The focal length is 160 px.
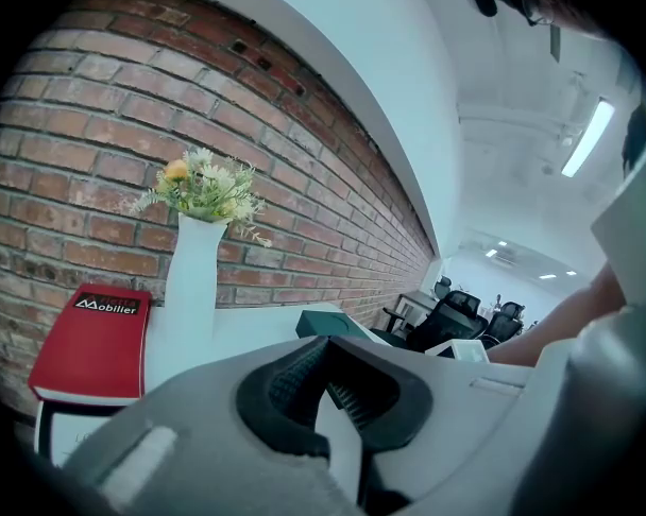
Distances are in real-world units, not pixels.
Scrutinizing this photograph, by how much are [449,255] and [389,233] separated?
2.69m

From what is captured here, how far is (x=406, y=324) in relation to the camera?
2637 mm

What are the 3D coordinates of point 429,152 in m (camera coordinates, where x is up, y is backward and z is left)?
(0.551, -0.652, -0.554)

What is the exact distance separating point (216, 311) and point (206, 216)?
0.946 ft

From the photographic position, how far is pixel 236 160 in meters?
0.30

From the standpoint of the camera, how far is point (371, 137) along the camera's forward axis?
1.788 ft

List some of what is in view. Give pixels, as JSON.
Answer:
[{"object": "ceiling strip lamp", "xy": [589, 138]}]

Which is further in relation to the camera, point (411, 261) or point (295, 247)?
point (411, 261)

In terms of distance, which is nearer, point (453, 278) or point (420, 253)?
point (420, 253)

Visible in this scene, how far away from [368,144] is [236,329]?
0.77 meters

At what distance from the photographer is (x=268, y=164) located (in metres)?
0.35

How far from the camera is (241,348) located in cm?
29.1

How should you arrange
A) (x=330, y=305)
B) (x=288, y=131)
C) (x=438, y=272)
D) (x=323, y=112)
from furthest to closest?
(x=438, y=272), (x=330, y=305), (x=323, y=112), (x=288, y=131)

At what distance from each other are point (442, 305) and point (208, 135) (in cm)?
184.3

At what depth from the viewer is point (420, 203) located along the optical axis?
2.826ft

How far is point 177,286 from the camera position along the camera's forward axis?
198mm

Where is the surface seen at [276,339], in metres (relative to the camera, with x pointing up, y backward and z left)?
(-0.203, -0.368, 0.115)

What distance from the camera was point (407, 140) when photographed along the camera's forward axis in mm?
479
